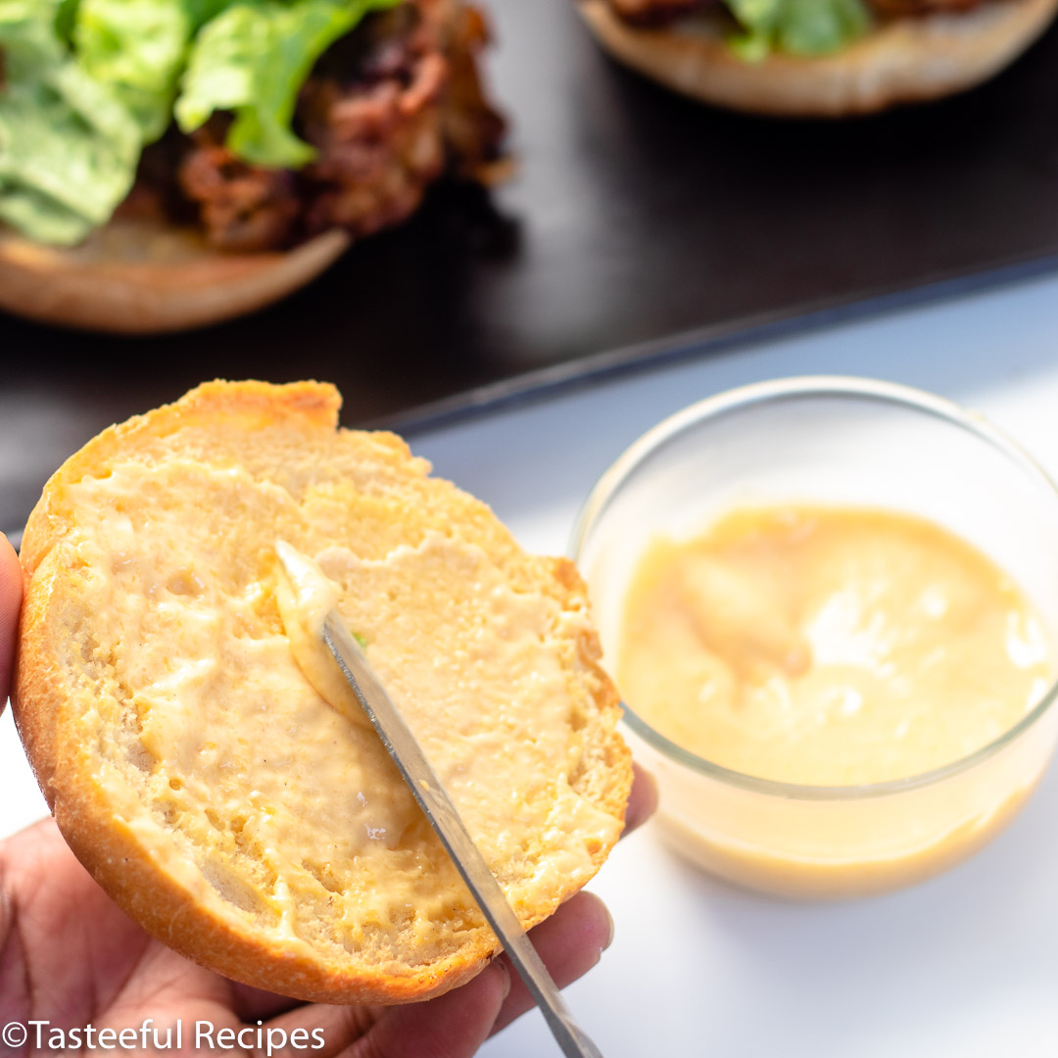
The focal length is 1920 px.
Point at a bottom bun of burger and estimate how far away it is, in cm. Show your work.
Position in the image: (269, 725)
Endpoints: (67, 462), (541, 920)
Span in pixels = sqrt((541 - 67)^2 + (920 - 462)^2) = 659 px
Actual span: about 10.0 cm
Depth = focal length * actual span / span in pixels = 1920 * 10.0 / 659 = 29.1 cm
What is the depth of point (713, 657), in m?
0.35
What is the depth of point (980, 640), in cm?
35.1
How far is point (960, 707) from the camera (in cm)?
34.0
